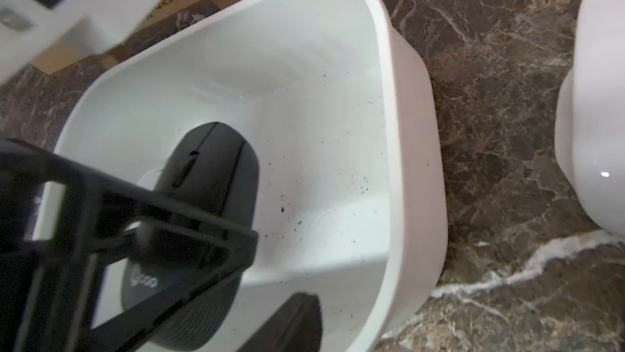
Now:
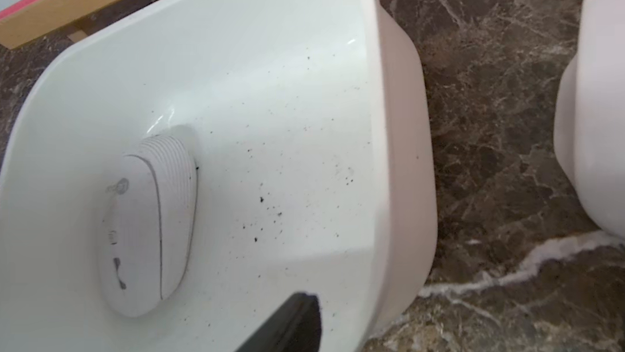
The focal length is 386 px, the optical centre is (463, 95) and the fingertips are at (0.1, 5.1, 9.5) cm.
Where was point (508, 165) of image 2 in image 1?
[513, 171]
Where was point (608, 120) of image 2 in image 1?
[602, 125]
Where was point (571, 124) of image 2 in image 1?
[570, 131]
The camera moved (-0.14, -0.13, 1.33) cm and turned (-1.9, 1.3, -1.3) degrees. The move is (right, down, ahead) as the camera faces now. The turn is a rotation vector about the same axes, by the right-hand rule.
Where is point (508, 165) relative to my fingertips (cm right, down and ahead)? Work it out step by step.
In image 1: (513, 171)
Lens distortion: small
Without the rotation = (513, 171) rotated by (1.9, -1.3, 1.3) degrees = (502, 159)
Parallax in x = 502 − 508 = -6 px, too small to triangulate
Depth by eye ≈ 17.9 cm
Right of the camera ≈ 2.1 cm
Down from the camera ≈ 3.0 cm
From the fingertips = (right, down, depth) − fingertips = (2.1, 3.0, 17.9) − (0.1, 5.1, 9.5) = (2.0, -2.1, 8.4) cm
Between the fingers? no
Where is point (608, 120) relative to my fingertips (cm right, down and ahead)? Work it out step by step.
In image 1: (602, 125)
Lens distortion: small
Without the rotation = (602, 125) rotated by (1.9, -1.3, 1.3) degrees = (591, 115)
Parallax in x = 591 − 608 = -17 px
Pixels from centre = 591 − 463 = 128 px
Depth = (focal length × move right − pixels from centre × move ahead) / parallax = (386 × (-0.14) − 128 × 1.33) / (-17) = (-54.04 − 170.24) / (-17) = -224.28 / (-17) = 13.2 cm
Right of the camera = (x − centre x) × depth / focal length = (608 − 463) × 13.2 / 386 = 5.0 cm
Down from the camera = (y − centre y) × depth / focal length = (120 − 95) × 13.2 / 386 = 0.9 cm
From the fingertips = (right, down, depth) − fingertips = (5.0, 0.9, 13.2) − (0.1, 5.1, 9.5) = (4.9, -4.2, 3.7) cm
Between the fingers? no
